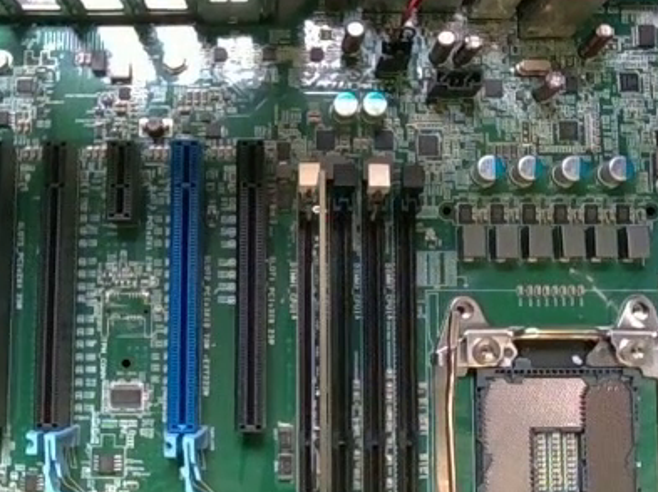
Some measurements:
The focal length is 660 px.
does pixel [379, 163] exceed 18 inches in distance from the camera no
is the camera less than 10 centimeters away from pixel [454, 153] no
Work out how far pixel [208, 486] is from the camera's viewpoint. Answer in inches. It's 7.9 inches away.
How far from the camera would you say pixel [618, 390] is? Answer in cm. That's 21.2 centimeters.
